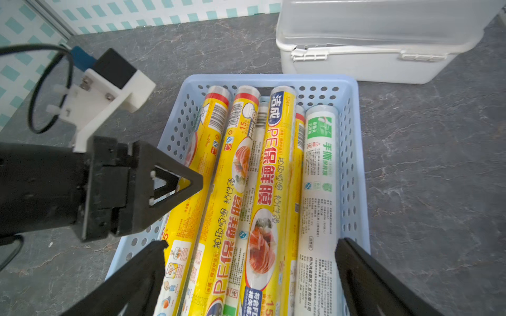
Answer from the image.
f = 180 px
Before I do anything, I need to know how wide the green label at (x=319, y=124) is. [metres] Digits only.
0.03
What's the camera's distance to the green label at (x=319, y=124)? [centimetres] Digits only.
25
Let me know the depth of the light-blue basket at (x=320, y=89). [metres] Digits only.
0.25
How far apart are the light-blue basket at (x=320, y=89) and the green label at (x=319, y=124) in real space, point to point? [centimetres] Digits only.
5
